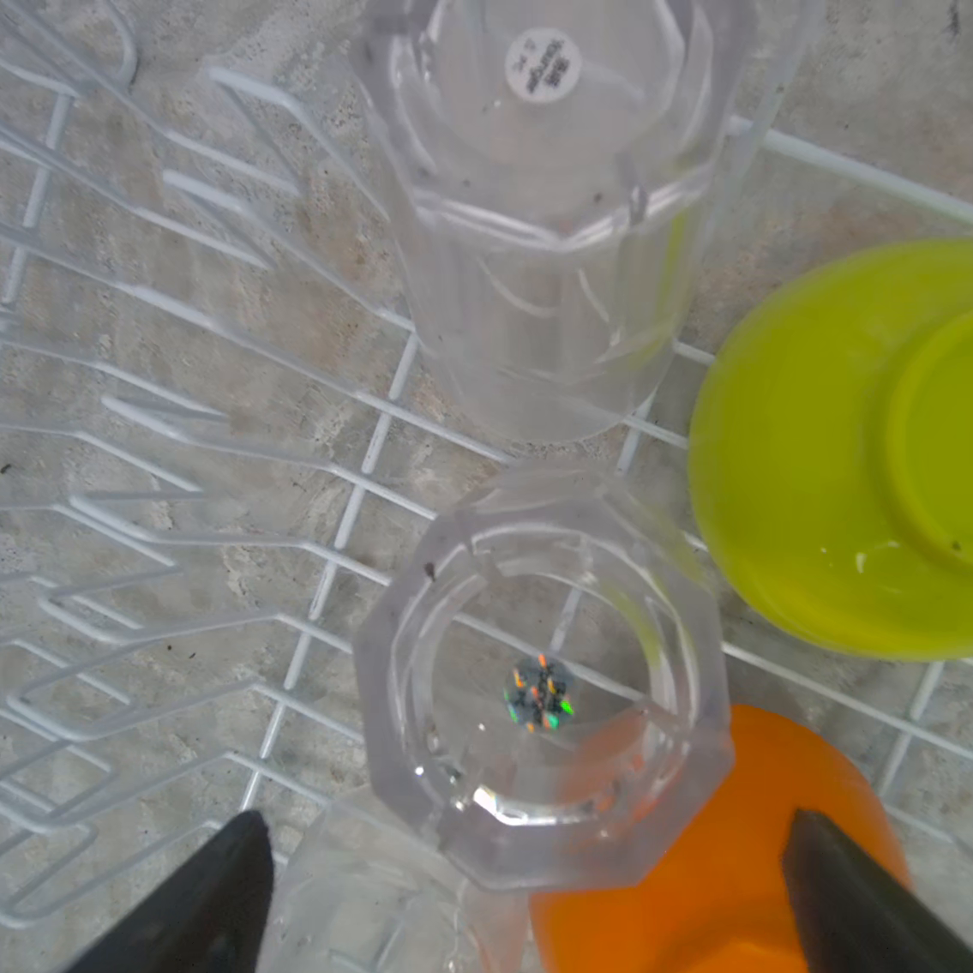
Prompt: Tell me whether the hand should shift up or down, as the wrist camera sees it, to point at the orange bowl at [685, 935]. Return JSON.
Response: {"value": "down"}

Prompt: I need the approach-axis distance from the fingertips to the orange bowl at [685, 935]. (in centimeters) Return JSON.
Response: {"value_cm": 1.7}

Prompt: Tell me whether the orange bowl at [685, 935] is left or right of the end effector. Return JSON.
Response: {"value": "right"}

